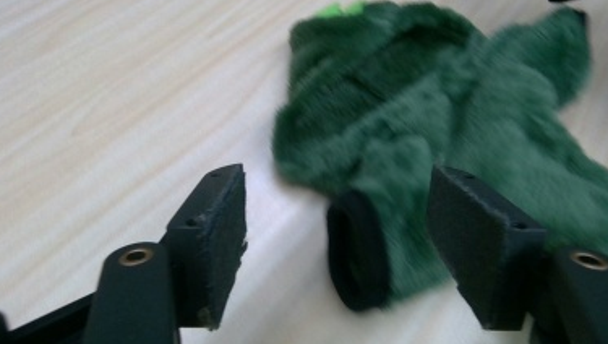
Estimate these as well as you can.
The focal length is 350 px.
the green fleece garment at (449, 127) camera depth: 16.0 cm.
the spot at pixel (420, 36) distance to camera: 20.6 cm.
distant one of the spot at pixel (271, 338), the spot at pixel (198, 301): The spot at pixel (271, 338).
the spot at pixel (188, 68) vs the spot at pixel (503, 159) farther: The spot at pixel (188, 68).
viewer distance to the spot at pixel (93, 213): 17.0 cm.
the spot at pixel (412, 255) camera range: 13.8 cm.
